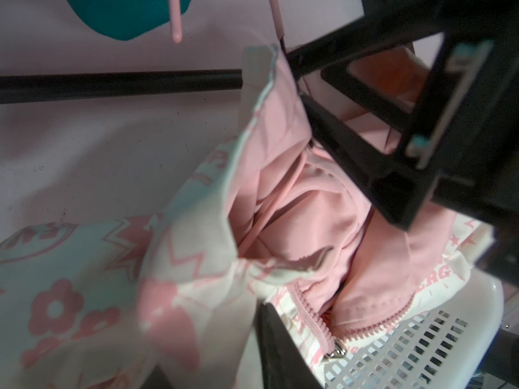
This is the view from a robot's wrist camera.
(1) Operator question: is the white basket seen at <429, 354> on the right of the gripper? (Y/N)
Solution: Y.
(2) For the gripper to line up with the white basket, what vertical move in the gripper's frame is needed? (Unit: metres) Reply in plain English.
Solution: Looks like 0.148 meters down.
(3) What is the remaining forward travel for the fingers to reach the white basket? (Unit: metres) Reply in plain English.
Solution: Approximately 0.063 meters.
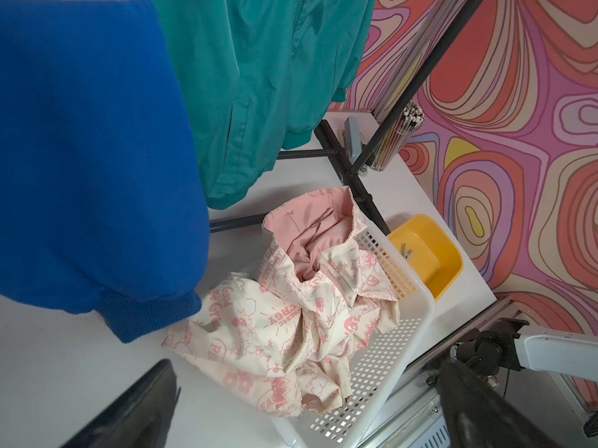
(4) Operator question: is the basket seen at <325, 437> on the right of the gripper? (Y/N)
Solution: Y.
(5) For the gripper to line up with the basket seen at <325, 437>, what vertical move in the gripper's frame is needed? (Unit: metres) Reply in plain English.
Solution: Looks like 0.309 meters down.
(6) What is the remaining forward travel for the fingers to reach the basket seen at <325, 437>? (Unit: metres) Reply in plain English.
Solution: Approximately 0.134 meters.
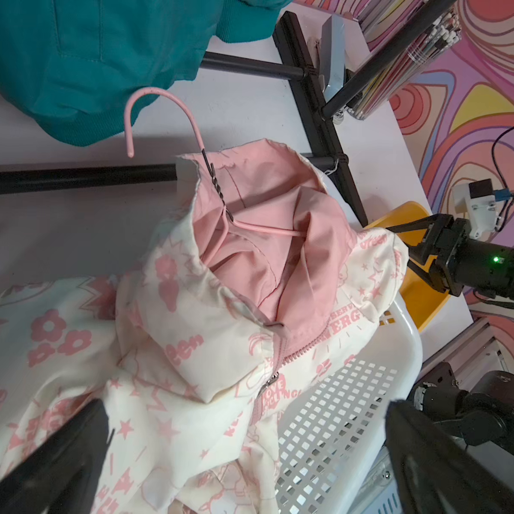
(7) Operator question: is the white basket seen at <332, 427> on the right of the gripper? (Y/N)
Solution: Y.
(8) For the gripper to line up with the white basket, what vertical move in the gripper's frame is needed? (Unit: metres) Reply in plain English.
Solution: Looks like 0.219 meters down.
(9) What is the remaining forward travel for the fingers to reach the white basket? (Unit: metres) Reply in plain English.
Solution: Approximately 0.142 meters.
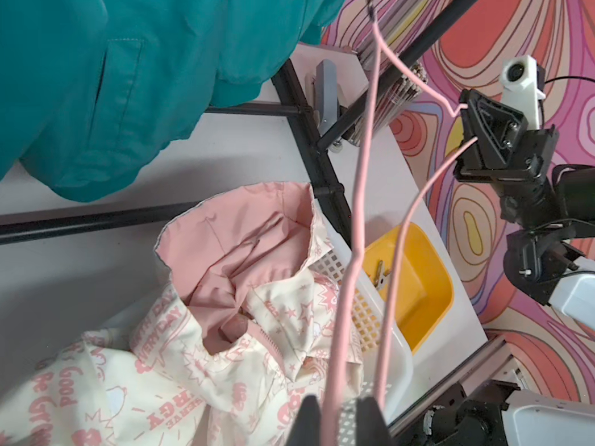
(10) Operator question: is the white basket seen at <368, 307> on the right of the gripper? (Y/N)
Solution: Y.
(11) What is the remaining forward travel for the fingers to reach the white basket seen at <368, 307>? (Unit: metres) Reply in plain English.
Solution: Approximately 0.341 meters.
